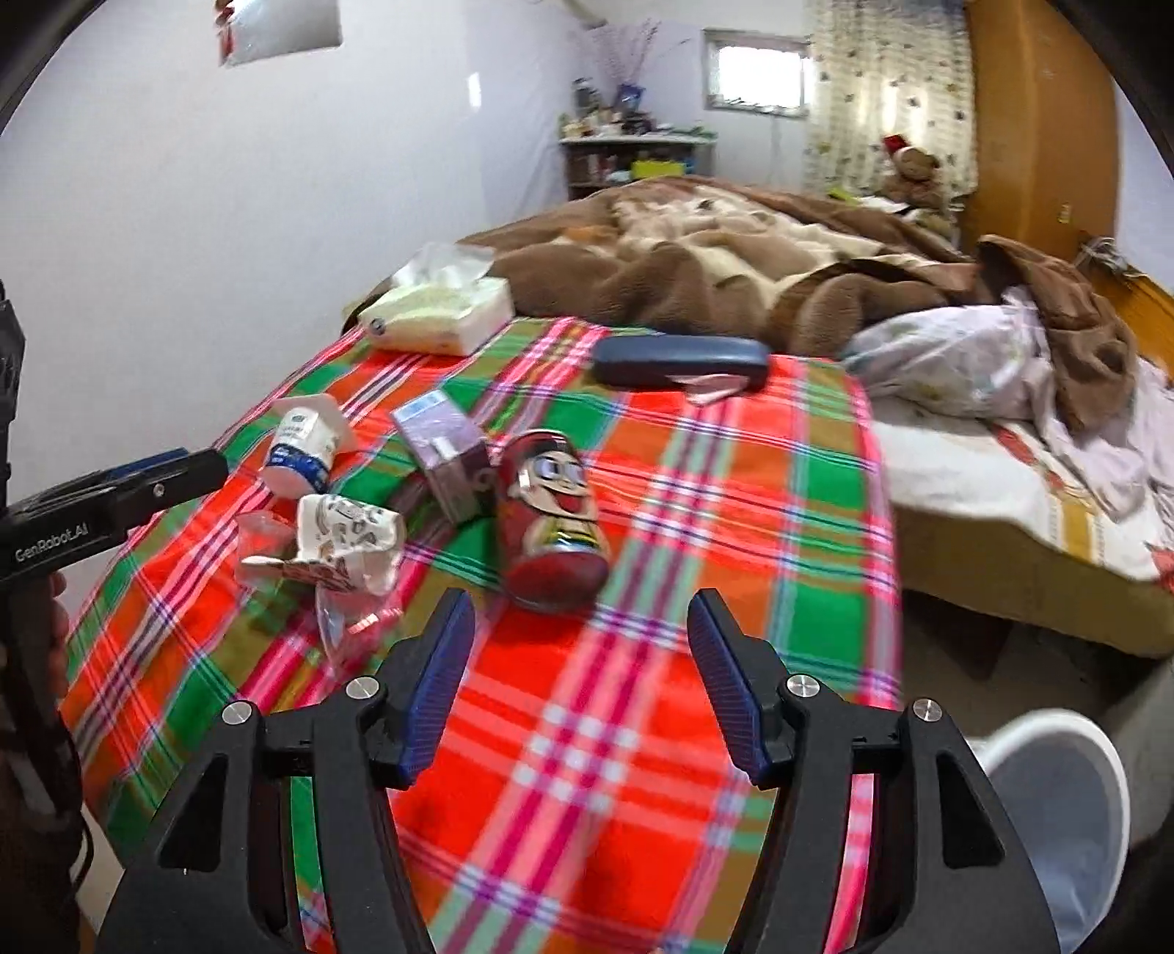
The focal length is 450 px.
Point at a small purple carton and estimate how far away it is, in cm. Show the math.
Location: (448, 463)
Endpoints: (422, 470), (484, 436)
Size in the image = sqrt((484 - 422)^2 + (470 - 436)^2) = 71 px
Real size ≈ 3.8 cm
Distance = focal length * real size / size in the image = 450 * 3.8 / 71 = 24.1 cm
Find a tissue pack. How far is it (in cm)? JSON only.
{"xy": [441, 312], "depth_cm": 39.9}
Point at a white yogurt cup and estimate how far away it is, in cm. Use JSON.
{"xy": [301, 445], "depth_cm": 27.0}
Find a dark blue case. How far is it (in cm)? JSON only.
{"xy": [679, 360], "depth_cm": 33.6}
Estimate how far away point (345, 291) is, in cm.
115.9
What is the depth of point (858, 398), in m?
0.330
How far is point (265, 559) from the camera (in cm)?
19.7
